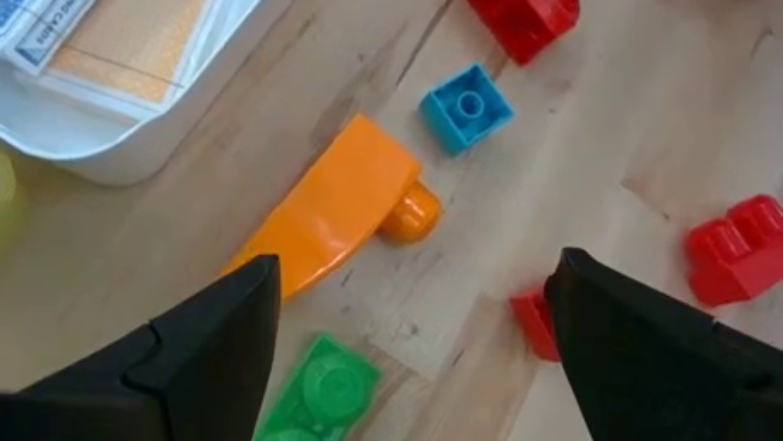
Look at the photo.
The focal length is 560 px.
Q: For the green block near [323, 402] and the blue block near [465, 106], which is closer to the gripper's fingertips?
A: The green block
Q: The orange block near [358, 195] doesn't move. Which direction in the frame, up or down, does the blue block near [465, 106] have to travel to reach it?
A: Down
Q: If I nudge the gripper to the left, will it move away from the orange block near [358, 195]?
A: No
